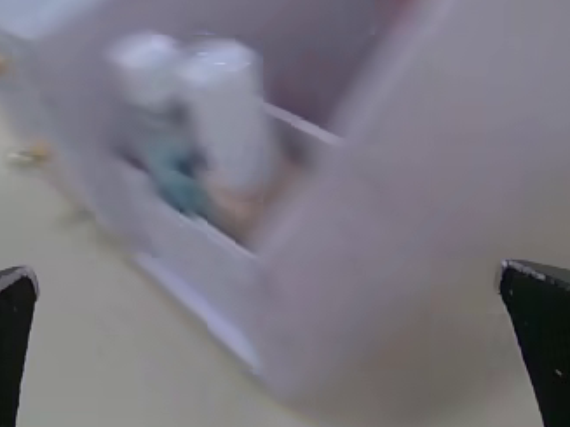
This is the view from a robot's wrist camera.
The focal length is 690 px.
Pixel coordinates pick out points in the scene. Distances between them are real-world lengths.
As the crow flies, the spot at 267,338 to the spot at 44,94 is 133 millimeters.
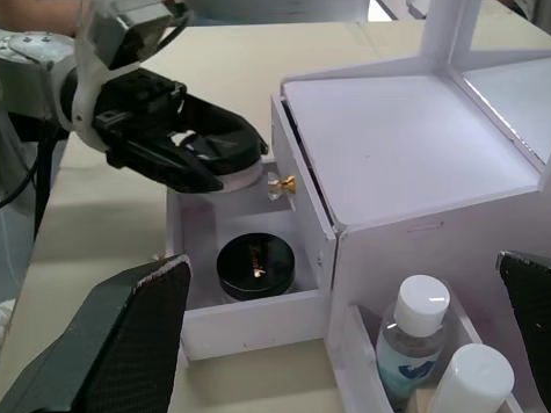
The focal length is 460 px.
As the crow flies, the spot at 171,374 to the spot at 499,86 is 331 millimeters.
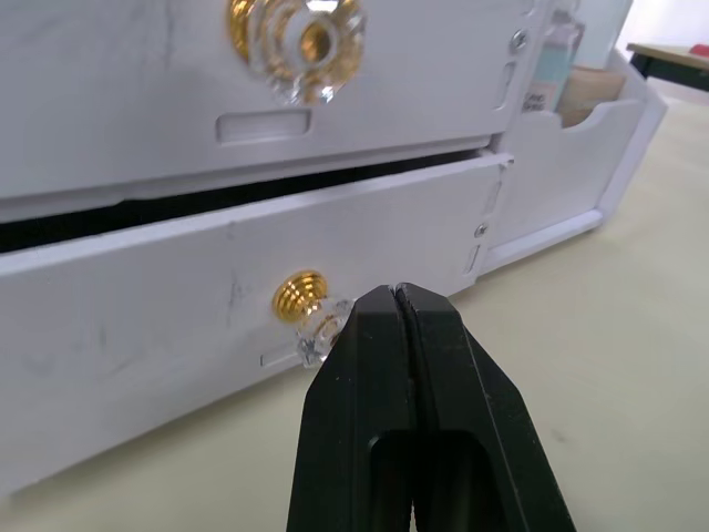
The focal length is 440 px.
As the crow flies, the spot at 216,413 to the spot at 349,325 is 55 millimeters.
